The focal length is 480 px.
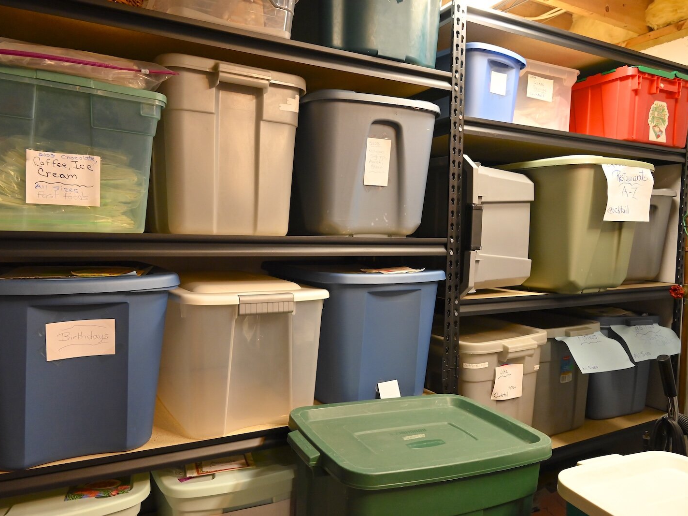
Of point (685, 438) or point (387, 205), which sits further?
point (685, 438)

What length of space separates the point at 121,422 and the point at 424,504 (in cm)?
77

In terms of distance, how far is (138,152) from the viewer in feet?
3.89

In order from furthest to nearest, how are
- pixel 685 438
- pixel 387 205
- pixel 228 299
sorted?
pixel 685 438
pixel 387 205
pixel 228 299

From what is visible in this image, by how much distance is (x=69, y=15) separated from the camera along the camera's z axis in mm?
1094

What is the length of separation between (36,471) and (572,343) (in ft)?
6.06

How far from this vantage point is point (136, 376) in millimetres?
1193

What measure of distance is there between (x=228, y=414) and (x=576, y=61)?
2049mm

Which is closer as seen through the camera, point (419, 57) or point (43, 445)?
point (43, 445)

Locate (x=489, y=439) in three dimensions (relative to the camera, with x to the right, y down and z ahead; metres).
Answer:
(0.39, 0.49, 1.29)

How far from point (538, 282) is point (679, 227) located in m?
0.91

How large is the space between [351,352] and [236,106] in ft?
2.68

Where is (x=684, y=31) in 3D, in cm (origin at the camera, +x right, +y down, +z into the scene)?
(162, -108, 230)

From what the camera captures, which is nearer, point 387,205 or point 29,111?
point 29,111

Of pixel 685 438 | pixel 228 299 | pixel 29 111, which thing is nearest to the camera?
pixel 29 111

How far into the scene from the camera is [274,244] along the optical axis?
4.51ft

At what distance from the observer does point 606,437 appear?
2069 mm

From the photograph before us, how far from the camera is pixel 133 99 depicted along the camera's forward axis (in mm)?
1148

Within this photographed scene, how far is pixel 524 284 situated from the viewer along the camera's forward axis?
207 cm

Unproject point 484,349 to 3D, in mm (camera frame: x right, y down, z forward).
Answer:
(508, 329, 1730)

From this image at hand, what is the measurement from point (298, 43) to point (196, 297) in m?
0.76

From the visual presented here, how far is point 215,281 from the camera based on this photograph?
148 cm

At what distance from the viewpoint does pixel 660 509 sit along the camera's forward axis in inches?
44.8
